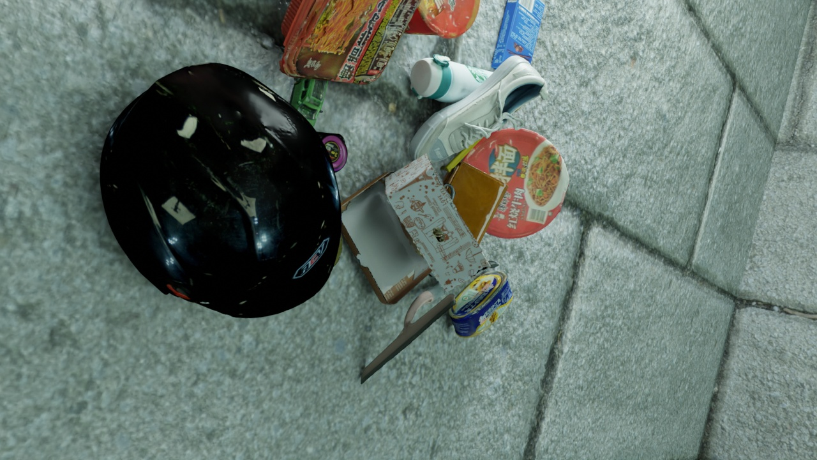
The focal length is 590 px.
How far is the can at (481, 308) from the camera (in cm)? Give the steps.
Edges: (454, 329), (507, 276)
Real size: about 13.9 cm
Size in pixels = sqrt((507 - 454)^2 + (329 - 276)^2) = 75 px
Distance from the camera = focal length * real size / size in pixels = 590 * 13.9 / 75 = 109.3 cm
